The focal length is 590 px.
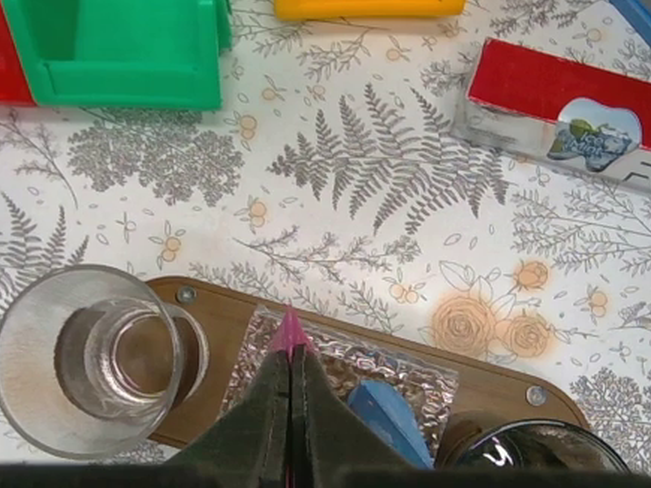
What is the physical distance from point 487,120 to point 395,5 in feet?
0.31

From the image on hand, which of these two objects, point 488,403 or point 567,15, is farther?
point 567,15

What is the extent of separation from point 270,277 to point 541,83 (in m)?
0.20

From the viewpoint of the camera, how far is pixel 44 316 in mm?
264

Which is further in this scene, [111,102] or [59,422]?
[111,102]

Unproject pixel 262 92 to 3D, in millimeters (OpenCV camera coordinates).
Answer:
(-43, -102, 405)

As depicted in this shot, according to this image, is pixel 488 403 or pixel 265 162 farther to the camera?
pixel 265 162

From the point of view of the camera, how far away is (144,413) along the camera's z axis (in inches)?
10.89

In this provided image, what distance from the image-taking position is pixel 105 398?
0.977ft

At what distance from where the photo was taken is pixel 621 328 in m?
0.38

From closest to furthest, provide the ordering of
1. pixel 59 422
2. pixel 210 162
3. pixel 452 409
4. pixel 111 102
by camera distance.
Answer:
pixel 59 422
pixel 452 409
pixel 111 102
pixel 210 162

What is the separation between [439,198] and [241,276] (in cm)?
13.9

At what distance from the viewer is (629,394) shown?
1.218ft

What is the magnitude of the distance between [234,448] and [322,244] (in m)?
0.30

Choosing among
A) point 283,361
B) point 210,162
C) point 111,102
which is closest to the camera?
point 283,361

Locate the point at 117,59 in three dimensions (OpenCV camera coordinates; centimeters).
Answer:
(-14.3, -12.7, 40.7)

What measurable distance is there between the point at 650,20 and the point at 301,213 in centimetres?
25.8

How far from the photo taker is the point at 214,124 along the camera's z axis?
1.317 ft

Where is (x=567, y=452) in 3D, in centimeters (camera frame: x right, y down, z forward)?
(11.0, 9.5, 26.5)

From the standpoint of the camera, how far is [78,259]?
1.266 ft

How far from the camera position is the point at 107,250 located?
0.39 m

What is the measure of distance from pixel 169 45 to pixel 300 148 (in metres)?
0.12

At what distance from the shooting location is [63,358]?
11.26 inches
